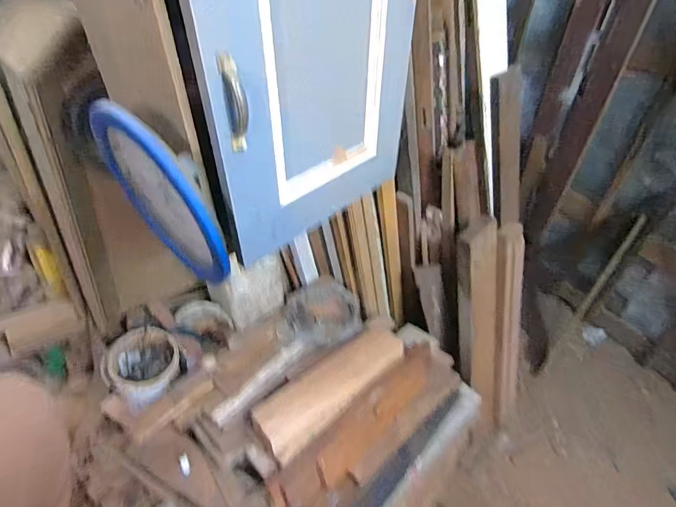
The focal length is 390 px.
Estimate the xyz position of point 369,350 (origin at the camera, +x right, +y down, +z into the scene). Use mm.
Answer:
(105, 318, 1269)

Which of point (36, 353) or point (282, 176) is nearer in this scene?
point (282, 176)

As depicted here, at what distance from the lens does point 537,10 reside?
5.761 ft

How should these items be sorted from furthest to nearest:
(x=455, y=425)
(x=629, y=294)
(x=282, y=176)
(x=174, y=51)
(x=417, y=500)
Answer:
(x=629, y=294), (x=455, y=425), (x=417, y=500), (x=282, y=176), (x=174, y=51)

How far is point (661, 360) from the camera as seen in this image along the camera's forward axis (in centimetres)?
196.1

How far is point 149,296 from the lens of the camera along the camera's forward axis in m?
1.262

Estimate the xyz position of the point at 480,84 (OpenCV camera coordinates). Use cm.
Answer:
(40.5, -48.3, 109.7)

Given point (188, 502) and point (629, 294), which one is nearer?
point (188, 502)

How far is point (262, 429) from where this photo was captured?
41.11 inches

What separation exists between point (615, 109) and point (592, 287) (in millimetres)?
881

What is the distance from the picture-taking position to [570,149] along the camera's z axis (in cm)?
188.8

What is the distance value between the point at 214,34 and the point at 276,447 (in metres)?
0.976

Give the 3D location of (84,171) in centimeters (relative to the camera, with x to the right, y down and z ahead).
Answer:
(-62.3, -20.3, 94.6)

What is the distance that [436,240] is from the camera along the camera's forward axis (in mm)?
1343

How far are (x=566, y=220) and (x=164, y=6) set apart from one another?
2133 millimetres

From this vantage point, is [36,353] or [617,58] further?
[617,58]

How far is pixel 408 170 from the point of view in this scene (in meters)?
1.137

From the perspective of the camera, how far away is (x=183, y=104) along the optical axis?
46.4 centimetres

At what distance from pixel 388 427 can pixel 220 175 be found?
98.9cm

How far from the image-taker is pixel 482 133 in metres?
1.177

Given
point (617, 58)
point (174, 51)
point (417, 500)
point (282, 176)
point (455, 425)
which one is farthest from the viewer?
point (617, 58)

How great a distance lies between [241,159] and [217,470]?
0.963 meters

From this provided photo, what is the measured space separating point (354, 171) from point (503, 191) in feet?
1.795
